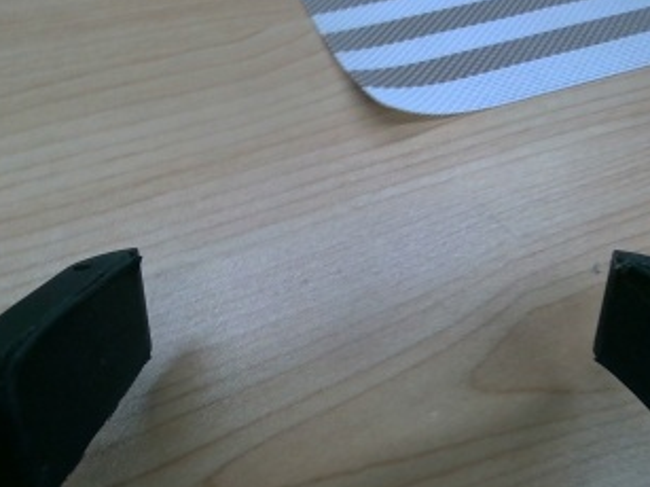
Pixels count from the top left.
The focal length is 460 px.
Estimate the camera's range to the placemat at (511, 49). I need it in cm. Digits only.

15

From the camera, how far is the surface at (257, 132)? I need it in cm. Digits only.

14

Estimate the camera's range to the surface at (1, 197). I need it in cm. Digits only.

12

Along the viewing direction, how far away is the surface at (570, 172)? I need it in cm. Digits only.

13

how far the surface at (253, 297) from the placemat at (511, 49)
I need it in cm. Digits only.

12

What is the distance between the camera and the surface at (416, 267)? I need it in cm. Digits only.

12

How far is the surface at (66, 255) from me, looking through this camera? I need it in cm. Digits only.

12

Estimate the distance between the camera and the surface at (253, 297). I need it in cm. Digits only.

11

